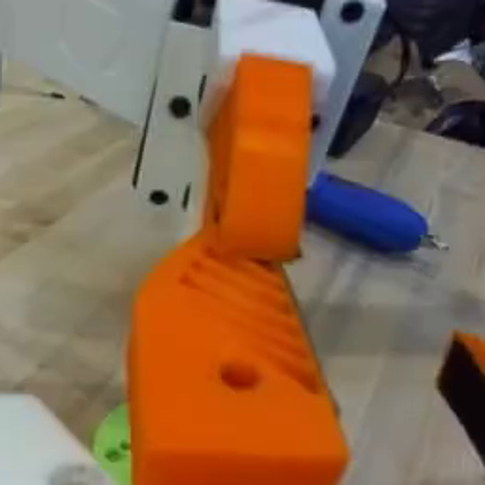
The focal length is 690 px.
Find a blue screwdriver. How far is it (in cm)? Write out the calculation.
Pixel: (362, 211)
Edge pixels: (366, 245), (387, 194)
Size in pixels = √((387 - 366)² + (245 - 194)²) = 55 px
Actual size ≈ 4.6 cm
Depth = focal length × actual size / size in pixels = 690 × 4.6 / 55 = 57.7 cm
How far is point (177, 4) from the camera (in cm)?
24.6
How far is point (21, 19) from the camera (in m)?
0.291
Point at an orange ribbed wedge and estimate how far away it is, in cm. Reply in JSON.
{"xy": [232, 396], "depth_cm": 12.8}
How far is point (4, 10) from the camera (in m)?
0.295
